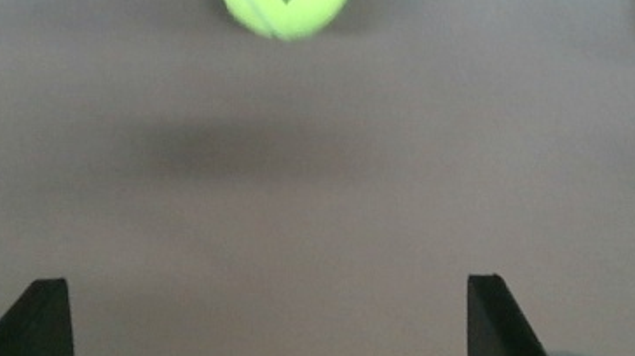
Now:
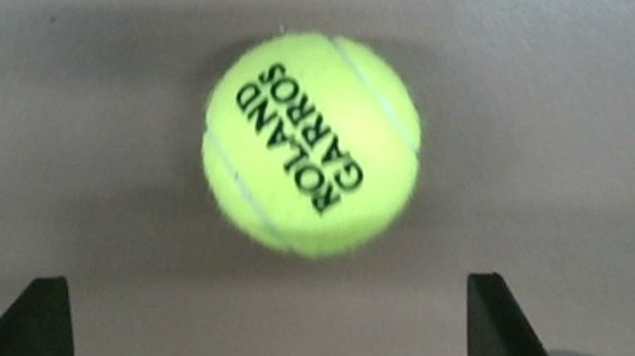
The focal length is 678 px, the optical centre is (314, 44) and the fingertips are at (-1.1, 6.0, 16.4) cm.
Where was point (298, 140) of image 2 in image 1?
out of view
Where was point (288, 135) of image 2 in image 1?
out of view
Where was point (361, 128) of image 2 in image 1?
out of view
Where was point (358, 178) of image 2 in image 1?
out of view
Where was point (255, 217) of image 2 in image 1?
[249, 7]
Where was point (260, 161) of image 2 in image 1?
out of view
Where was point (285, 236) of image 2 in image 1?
[267, 20]
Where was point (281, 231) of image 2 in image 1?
[265, 16]
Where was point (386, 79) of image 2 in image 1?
out of view
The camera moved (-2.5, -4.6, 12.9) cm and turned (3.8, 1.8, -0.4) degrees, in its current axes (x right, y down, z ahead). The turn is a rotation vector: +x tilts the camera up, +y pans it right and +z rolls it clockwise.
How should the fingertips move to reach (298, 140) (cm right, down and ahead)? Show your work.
Match in image 1: out of view, so can't triangulate
Estimated depth ≈ 18.7 cm
Right of the camera = (x - centre x) * depth / focal length = (298 - 314) * 18.7 / 678 = -0.4 cm
Down from the camera = (y - centre y) * depth / focal length = (140 - 44) * 18.7 / 678 = 2.6 cm
Offset = (right, down, depth) - fingertips = (-0.4, 2.6, 18.7) - (-1.1, 6.0, 16.4) = (0.7, -3.4, 2.3) cm
Between the fingers? no
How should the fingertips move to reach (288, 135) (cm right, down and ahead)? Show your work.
Match in image 1: out of view, so can't triangulate
Estimated depth ≈ 18.7 cm
Right of the camera = (x - centre x) * depth / focal length = (288 - 314) * 18.7 / 678 = -0.7 cm
Down from the camera = (y - centre y) * depth / focal length = (135 - 44) * 18.7 / 678 = 2.5 cm
Offset = (right, down, depth) - fingertips = (-0.7, 2.5, 18.7) - (-1.1, 6.0, 16.4) = (0.4, -3.5, 2.3) cm
Between the fingers? no
